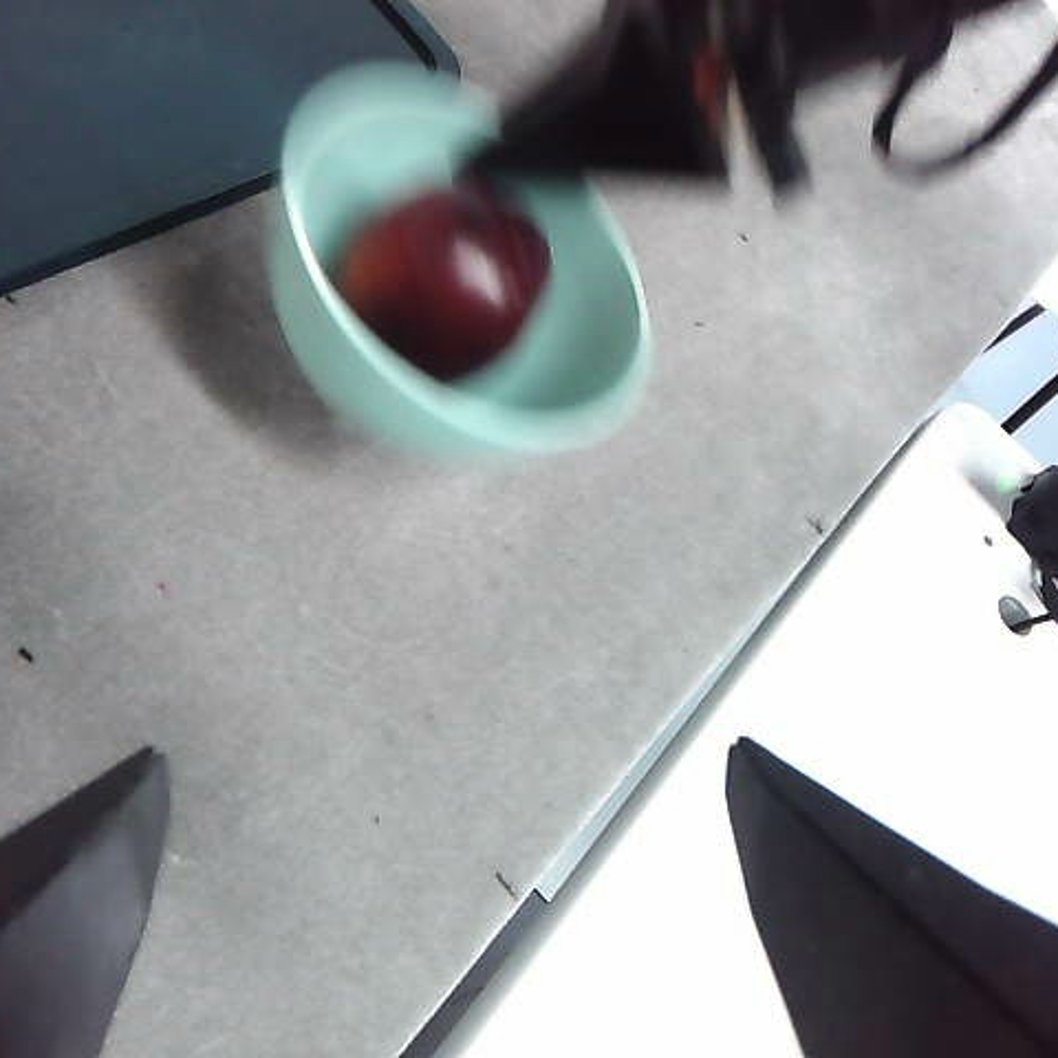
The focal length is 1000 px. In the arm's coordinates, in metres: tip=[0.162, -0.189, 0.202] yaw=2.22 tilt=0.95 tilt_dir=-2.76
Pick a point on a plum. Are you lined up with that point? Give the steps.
Plum: pixel (448, 278)
Going straight down, the gripper lands at: (220, 972)
Gap right in the picture ≈ 0.033 m
Gap up in the picture ≈ 0.184 m
Picture right, in the arm's axes = (cos(yaw), sin(yaw)) = (cos(2.22), sin(2.22)) = (-0.605, 0.797)
Picture up, in the arm's axes = (-sin(yaw), cos(yaw)) = (-0.797, -0.605)
Move = gap right * picture right + gap up * picture up = 0.033 * (-0.605, 0.797) + 0.184 * (-0.797, -0.605) = (-0.167, -0.085) m
Target = tip + move = (0.162, -0.189) + (-0.167, -0.085) = (-0.005, -0.274) m
Distance to move = sqrt((-0.167)^2 + (-0.085)^2) = 0.187 m
Lined up (within 0.02 m)? 0.187 >= 0.02, so no
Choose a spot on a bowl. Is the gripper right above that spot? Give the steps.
Bowl: pixel (466, 426)
Going straight down, the gripper lands at: (220, 972)
Gap right in the picture ≈ 0.044 m
Gap up in the picture ≈ 0.140 m
Picture right, in the arm's axes = (cos(yaw), sin(yaw)) = (cos(2.22), sin(2.22)) = (-0.605, 0.797)
Picture up, in the arm's axes = (-sin(yaw), cos(yaw)) = (-0.797, -0.605)
Move = gap right * picture right + gap up * picture up = 0.044 * (-0.605, 0.797) + 0.140 * (-0.797, -0.605) = (-0.138, -0.050) m
Target = tip + move = (0.162, -0.189) + (-0.138, -0.050) = (0.024, -0.239) m
Distance to move = sqrt((-0.138)^2 + (-0.050)^2) = 0.147 m
Lined up (within 0.02 m)? 0.147 >= 0.02, so no
